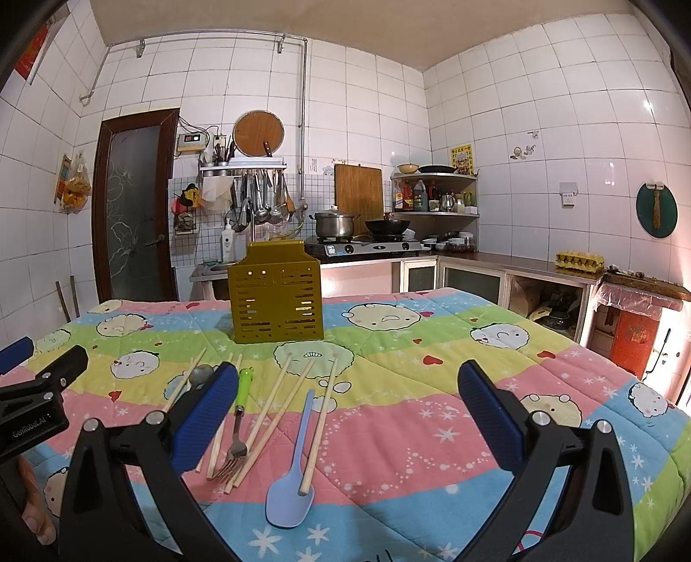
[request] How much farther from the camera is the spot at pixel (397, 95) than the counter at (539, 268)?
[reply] 86 centimetres
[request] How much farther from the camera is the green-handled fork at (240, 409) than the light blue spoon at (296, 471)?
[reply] 8 centimetres
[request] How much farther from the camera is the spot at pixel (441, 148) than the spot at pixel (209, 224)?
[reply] 66 centimetres
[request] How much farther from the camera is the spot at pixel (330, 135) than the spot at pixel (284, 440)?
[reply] 165 centimetres
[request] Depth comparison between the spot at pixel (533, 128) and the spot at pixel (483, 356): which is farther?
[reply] the spot at pixel (533, 128)
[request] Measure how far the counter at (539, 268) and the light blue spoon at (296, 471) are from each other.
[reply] 156 centimetres
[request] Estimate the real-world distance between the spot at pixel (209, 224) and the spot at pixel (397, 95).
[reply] 206 centimetres
